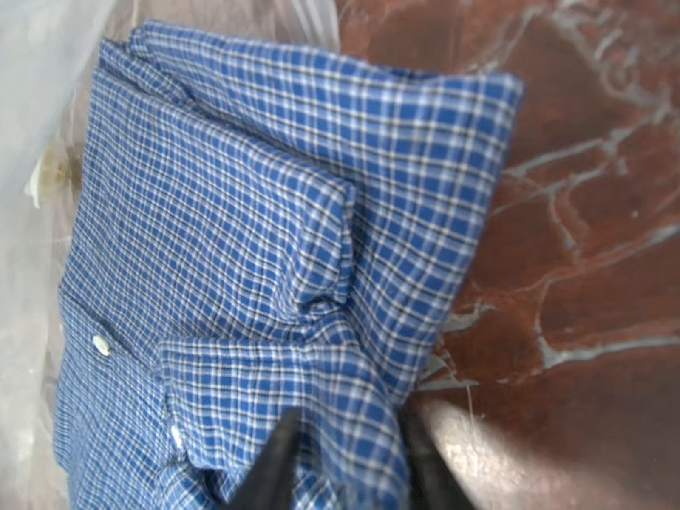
Tell me: the spot at 77,446 or the spot at 592,190, which is nearer the camera?
=> the spot at 592,190
From the camera, how far is the spot at 118,474 in centimeters?
=> around 17.8 cm
How much distance separates the camera from the spot at 175,83 in centimeters?
=> around 13.4 cm
Which object has the greater depth, the spot at 160,132 or the spot at 508,20?
=> the spot at 160,132
